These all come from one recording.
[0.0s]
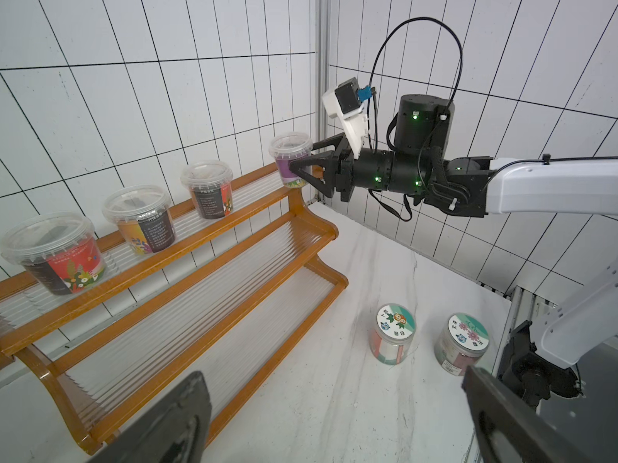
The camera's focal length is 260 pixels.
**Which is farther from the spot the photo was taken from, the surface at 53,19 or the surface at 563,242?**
The more distant is the surface at 563,242.

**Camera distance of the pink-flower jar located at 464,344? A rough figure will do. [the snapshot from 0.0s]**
Roughly 46 cm from the viewpoint.

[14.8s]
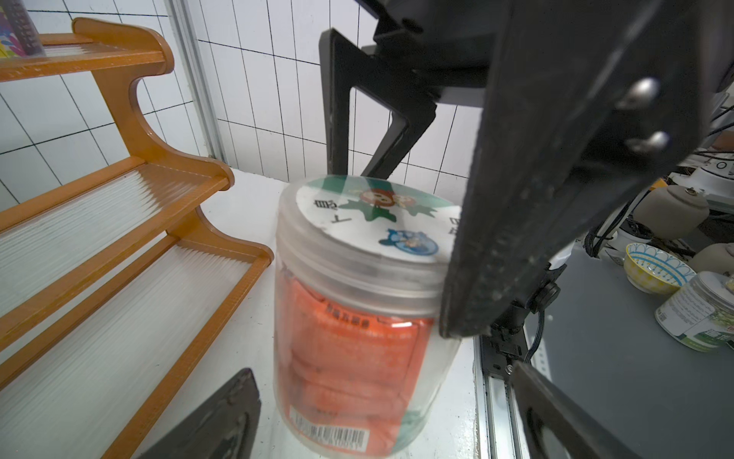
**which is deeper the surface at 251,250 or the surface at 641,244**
The farther one is the surface at 641,244.

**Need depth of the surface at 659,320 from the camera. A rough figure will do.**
About 47 cm from the camera.

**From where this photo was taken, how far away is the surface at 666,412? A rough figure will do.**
Roughly 35 cm.

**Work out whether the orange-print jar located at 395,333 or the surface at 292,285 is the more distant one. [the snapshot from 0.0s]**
The surface at 292,285, by depth.

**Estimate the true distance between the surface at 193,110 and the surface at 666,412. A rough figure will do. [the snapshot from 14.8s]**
Roughly 107 cm in a straight line.

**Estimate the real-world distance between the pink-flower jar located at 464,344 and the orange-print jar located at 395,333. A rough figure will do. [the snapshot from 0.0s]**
Roughly 13 cm.

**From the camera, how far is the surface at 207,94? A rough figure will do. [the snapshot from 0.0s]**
The camera is 62 cm from the surface at 207,94.

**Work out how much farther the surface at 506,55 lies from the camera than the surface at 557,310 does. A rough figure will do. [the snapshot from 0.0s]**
It's 14 cm deeper.

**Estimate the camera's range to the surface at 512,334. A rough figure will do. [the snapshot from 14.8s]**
Somewhere near 40 cm.

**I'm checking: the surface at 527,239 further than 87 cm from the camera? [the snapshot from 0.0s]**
No

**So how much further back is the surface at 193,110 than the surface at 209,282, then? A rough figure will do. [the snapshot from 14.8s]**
26 cm, approximately.

